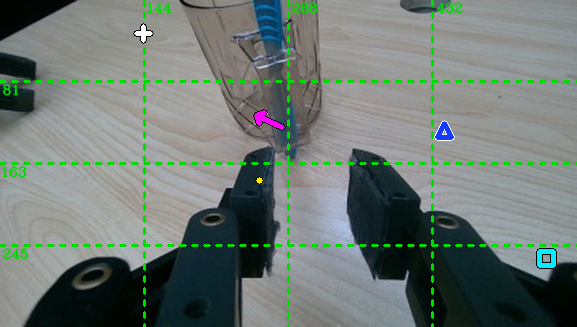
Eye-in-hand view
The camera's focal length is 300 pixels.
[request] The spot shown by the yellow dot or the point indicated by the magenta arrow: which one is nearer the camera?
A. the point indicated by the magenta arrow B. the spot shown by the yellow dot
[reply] B. the spot shown by the yellow dot
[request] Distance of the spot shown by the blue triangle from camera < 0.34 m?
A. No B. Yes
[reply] B. Yes
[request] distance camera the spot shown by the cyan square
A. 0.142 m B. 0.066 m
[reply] A. 0.142 m
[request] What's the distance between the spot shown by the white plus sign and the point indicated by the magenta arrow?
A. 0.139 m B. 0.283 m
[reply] B. 0.283 m
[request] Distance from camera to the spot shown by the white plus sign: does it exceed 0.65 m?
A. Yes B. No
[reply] B. No
